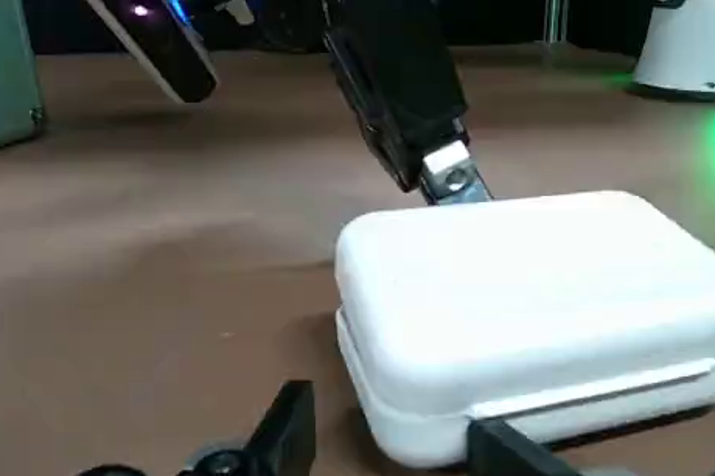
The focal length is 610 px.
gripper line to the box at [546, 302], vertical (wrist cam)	3.0 centimetres up.
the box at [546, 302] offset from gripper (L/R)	3.7 centimetres to the right.
